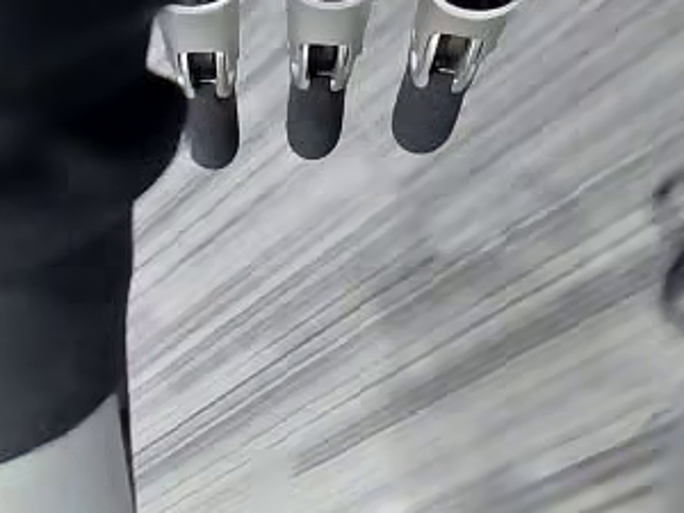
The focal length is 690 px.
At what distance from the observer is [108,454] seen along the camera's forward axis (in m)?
0.08

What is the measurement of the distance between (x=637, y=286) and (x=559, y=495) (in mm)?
215

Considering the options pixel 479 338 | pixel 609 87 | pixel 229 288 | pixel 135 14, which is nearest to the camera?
pixel 135 14

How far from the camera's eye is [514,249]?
2.104 ft

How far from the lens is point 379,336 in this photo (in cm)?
70.1

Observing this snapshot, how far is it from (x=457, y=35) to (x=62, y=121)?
10.1cm

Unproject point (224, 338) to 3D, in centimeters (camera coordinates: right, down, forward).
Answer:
(-13.4, 9.3, 76.5)

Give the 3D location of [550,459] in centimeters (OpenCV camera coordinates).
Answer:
(19.3, 19.1, 67.3)

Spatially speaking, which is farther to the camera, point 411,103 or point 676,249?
point 676,249

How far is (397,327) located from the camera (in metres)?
0.69

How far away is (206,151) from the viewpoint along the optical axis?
0.19 m

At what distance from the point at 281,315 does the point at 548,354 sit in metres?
0.27

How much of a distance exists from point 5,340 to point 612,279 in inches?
24.20

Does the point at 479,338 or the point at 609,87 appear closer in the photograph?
the point at 609,87

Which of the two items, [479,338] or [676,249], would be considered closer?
[676,249]

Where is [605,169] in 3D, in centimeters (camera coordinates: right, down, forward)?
(21.7, -7.3, 60.3)

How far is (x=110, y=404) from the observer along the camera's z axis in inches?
3.17

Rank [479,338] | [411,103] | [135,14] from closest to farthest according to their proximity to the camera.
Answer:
[135,14] < [411,103] < [479,338]

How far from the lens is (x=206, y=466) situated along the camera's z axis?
81.0cm

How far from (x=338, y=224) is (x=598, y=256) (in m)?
0.24

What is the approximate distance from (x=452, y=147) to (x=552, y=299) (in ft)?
0.54

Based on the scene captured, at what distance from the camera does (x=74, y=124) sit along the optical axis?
0.06 metres

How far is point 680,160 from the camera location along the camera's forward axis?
0.59 m
